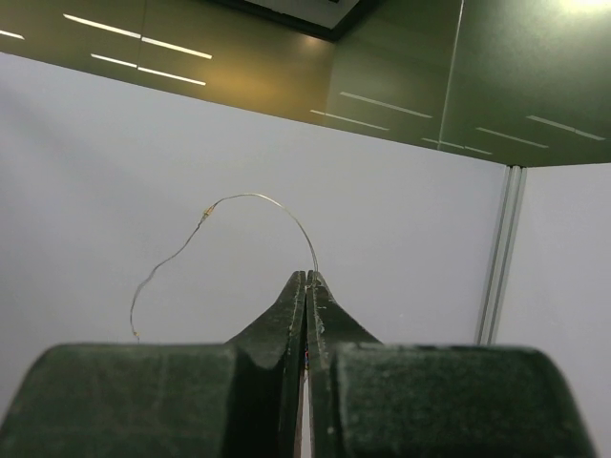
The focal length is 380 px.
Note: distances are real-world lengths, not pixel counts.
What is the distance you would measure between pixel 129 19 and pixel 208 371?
7.905 ft

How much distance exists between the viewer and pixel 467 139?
1.091m

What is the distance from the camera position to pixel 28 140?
581 millimetres

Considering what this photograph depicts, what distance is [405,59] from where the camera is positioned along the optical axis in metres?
1.482

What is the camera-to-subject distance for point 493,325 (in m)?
0.820

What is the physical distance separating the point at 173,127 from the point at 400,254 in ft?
1.629

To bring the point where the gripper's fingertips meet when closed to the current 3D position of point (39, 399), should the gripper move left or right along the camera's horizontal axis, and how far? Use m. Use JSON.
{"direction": "left", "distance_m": 0.021}

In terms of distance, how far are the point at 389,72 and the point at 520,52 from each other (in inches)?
28.38

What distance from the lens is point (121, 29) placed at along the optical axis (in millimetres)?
1942

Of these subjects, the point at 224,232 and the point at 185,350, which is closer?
the point at 185,350

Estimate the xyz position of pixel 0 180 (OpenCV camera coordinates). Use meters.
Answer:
(-0.481, -0.081, 0.575)

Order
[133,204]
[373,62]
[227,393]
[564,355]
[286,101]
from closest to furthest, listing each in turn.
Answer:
[227,393], [133,204], [564,355], [373,62], [286,101]

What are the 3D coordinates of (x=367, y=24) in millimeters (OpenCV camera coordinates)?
(290, -1048, 1861)

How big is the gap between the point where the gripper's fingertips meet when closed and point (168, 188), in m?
0.555

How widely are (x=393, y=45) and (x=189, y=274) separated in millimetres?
1393

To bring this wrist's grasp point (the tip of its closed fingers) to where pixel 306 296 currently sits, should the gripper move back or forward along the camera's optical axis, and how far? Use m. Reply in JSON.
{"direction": "back", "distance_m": 0.037}

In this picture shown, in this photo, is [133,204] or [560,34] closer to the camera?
[133,204]

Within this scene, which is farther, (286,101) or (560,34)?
(286,101)

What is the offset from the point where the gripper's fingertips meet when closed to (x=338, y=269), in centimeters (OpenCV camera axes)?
(5.9, 5.2, 59.0)

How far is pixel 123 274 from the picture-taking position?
0.631m

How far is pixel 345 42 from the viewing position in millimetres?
2105

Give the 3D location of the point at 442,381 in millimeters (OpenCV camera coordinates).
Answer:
(11, 12, 31)

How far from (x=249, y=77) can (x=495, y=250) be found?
1.785 metres

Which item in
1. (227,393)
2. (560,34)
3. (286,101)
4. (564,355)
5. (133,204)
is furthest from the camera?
(286,101)

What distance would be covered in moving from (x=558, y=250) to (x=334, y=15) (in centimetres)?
190.6

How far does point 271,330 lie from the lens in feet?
0.282

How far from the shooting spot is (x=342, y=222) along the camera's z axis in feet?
2.407
